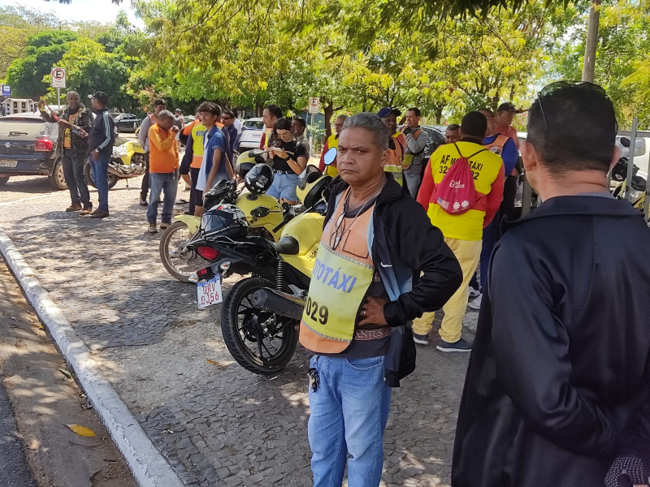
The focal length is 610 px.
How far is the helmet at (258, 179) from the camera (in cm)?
535.5
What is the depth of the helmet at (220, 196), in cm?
560.5
